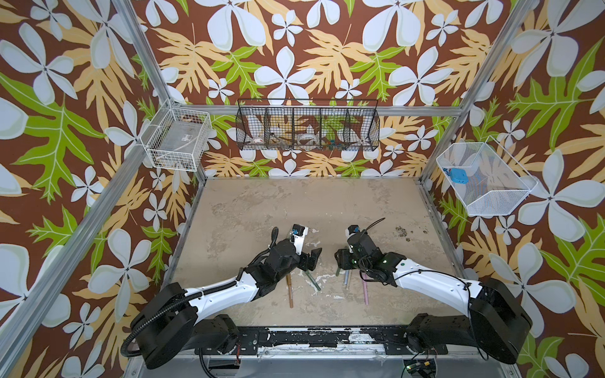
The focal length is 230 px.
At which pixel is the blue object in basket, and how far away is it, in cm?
(458, 176), 86.7 cm
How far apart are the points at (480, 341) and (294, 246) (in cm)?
44.9
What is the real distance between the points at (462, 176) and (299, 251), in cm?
67.7
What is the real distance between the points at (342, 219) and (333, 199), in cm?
12.6
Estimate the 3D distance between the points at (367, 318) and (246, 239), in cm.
56.3
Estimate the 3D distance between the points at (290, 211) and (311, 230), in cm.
14.3
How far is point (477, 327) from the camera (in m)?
0.440
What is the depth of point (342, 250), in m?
0.771
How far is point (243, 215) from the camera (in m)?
1.084
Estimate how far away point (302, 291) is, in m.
0.865
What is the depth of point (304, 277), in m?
0.896
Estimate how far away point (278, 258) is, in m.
0.604
